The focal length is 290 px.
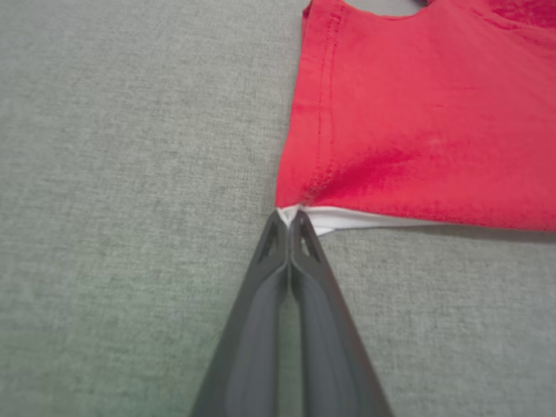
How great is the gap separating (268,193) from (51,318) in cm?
7.9

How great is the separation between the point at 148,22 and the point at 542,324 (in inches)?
9.19

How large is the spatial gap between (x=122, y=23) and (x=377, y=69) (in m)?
0.146

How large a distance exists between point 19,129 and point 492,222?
195 millimetres

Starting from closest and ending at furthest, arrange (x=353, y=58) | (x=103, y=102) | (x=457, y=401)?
(x=457, y=401), (x=103, y=102), (x=353, y=58)

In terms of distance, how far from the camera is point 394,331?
8.9 cm

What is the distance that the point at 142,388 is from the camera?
0.265 feet

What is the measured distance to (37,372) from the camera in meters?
0.081

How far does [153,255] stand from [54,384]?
0.043 m

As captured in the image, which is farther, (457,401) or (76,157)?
(76,157)

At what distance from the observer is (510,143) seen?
0.385 ft

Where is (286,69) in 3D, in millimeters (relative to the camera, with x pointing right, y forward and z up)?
(4, 143, 72)

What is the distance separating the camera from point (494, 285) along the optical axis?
9.6cm

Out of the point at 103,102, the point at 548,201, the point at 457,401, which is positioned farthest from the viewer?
the point at 103,102

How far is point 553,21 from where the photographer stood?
0.168m

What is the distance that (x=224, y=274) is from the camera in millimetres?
95

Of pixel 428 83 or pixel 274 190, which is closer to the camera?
pixel 274 190

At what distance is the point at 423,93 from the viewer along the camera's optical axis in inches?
5.30

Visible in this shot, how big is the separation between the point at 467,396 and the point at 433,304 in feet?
0.090

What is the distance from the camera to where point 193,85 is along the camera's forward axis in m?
0.133

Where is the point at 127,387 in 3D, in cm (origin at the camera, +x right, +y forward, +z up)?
(-4.2, 8.1, -5.0)

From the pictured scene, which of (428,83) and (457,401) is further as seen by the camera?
(428,83)

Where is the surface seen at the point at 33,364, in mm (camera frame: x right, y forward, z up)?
(-70, 82, -45)
